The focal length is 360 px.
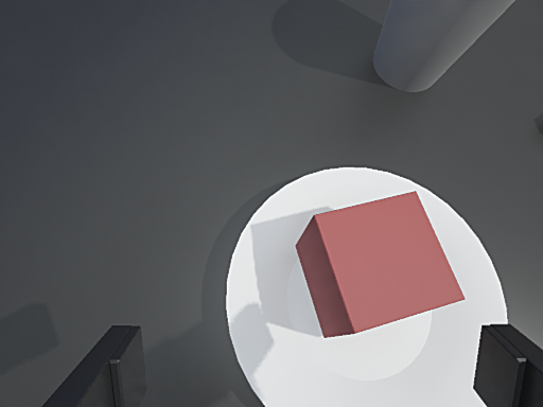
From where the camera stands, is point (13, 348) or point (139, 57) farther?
point (139, 57)

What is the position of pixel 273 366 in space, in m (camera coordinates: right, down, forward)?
(0.001, 0.075, 0.167)

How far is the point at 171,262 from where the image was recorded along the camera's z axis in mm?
194

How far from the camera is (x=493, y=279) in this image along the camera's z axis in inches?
7.43

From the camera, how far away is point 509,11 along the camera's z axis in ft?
0.981

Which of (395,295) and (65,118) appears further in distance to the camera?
(65,118)

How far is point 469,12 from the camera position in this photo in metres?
0.186

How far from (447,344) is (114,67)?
25.7cm

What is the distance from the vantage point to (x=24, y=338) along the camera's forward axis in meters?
0.174

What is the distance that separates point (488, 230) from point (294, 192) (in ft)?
0.406

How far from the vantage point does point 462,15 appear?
0.189 meters

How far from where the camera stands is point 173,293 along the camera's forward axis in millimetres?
188

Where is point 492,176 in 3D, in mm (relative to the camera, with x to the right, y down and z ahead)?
(144, -18, 236)

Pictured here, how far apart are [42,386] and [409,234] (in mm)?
179

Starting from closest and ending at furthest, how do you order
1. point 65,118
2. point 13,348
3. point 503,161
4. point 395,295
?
point 395,295 → point 13,348 → point 65,118 → point 503,161

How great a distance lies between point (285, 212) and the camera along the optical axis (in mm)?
195

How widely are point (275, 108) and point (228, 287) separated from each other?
124 mm

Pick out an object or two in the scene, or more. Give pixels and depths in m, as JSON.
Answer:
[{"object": "cube", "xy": [374, 265], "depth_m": 0.146}, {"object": "plate", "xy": [371, 358], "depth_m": 0.182}, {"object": "cup", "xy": [430, 38], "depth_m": 0.208}]
